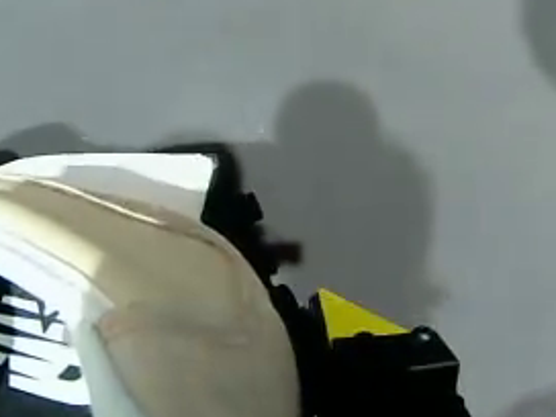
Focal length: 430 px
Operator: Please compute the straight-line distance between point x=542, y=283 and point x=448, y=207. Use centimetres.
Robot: 11.9 cm
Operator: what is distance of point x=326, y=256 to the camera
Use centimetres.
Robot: 30.7 cm
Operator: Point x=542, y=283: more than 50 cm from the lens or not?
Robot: no
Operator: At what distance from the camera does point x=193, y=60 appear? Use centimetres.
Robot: 28.5 cm
